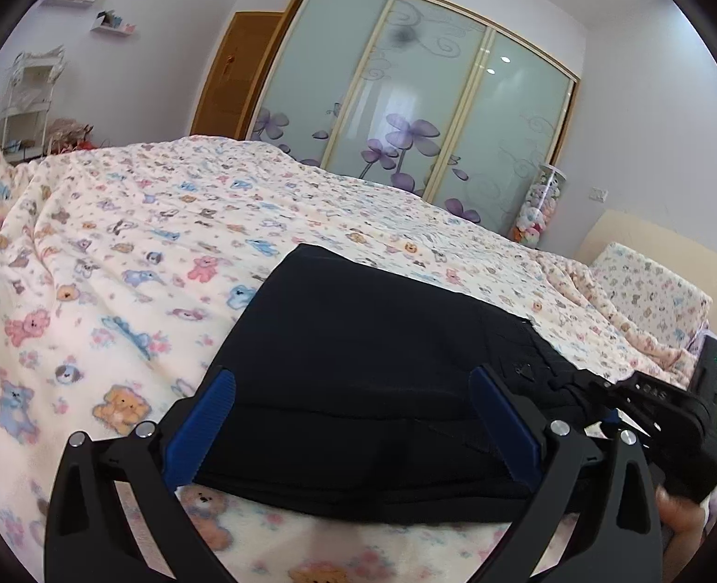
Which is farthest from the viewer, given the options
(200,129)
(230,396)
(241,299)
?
(200,129)

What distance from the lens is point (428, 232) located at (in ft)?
2.663

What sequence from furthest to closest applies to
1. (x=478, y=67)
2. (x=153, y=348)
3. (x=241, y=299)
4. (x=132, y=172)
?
(x=478, y=67) → (x=132, y=172) → (x=241, y=299) → (x=153, y=348)

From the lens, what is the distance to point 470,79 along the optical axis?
1622 millimetres

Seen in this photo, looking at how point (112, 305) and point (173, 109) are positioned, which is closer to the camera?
point (112, 305)

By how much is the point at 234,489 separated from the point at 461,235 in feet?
3.411

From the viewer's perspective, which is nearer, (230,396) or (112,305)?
(230,396)

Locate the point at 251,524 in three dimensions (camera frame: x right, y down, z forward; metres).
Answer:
(-0.046, 0.102, 0.086)

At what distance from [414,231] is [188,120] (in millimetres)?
3181

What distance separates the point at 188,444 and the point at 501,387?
0.106 m

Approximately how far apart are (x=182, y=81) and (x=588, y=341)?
139.41 inches

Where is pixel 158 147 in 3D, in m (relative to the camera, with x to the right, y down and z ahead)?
(-0.530, -0.382, 0.547)

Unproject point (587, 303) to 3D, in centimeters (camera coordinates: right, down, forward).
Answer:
(80.0, 4.3, 75.6)

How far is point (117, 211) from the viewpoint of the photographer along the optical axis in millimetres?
292

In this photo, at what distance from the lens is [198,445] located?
0.070 metres

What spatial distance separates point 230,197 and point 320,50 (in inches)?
82.29

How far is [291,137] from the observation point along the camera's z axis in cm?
199.2

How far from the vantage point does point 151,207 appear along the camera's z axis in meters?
0.339

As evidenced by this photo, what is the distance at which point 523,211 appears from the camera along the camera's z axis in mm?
1817

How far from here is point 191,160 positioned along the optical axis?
22.58 inches

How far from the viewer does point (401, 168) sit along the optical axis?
2.011 m

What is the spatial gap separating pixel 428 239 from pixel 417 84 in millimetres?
1739

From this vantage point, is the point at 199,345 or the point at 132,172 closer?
the point at 199,345
